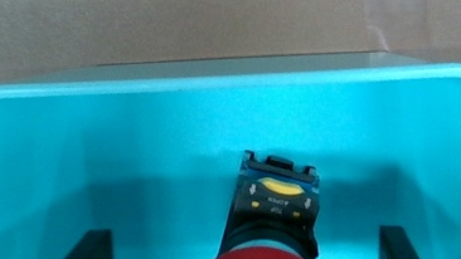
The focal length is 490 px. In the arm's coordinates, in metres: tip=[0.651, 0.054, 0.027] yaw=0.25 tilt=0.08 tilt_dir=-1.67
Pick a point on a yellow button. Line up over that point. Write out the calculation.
Yellow button: pixel (276, 185)
Spot straight below the gripper: (247, 242)
Gap right in the picture ≈ 0.009 m
Gap up in the picture ≈ 0.020 m
Picture right, in the arm's axes = (cos(yaw), sin(yaw)) = (cos(0.25), sin(0.25)) = (0.969, 0.247)
Picture up, in the arm's axes = (-sin(yaw), cos(yaw)) = (-0.247, 0.969)
Move = gap right * picture right + gap up * picture up = 0.009 * (0.969, 0.247) + 0.020 * (-0.247, 0.969) = (0.004, 0.022) m
Goal = tip + move = (0.651, 0.054) + (0.004, 0.022) = (0.655, 0.076) m
Length of the move = sqrt(0.004^2 + 0.022^2) = 0.022 m
Lined up before moving (within 0.02 m)? 0.022 >= 0.02, so no
